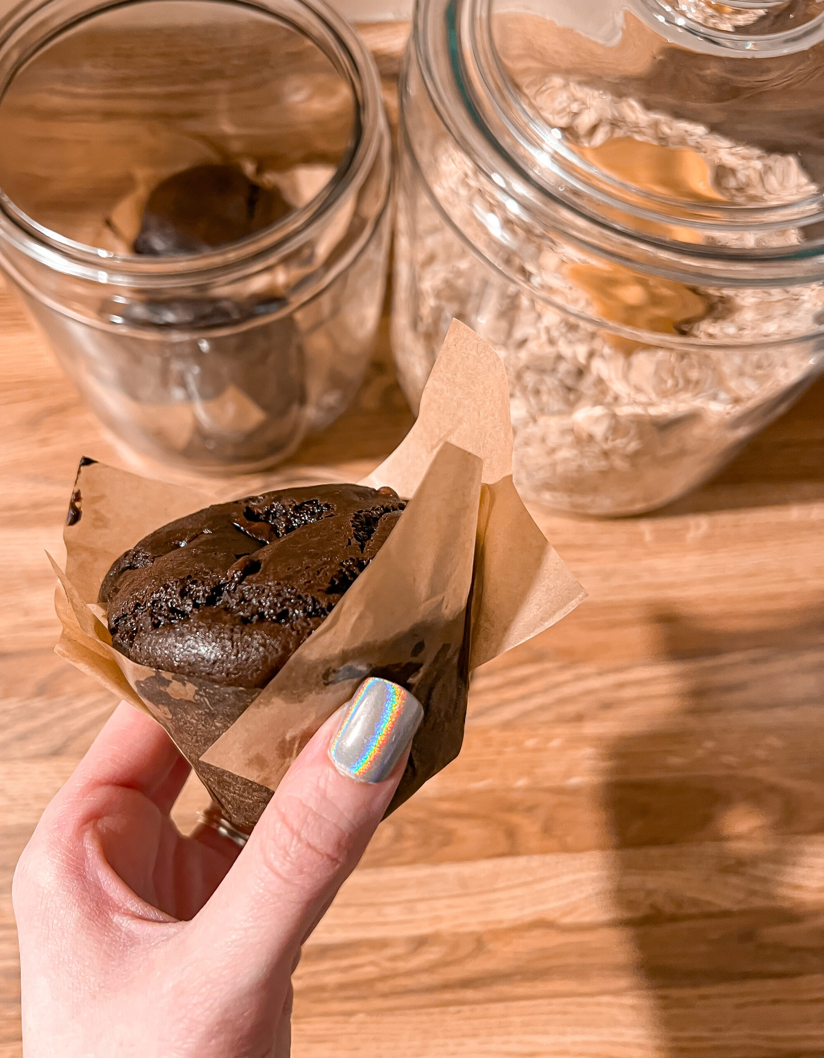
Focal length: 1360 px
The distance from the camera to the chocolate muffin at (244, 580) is 26 cm.
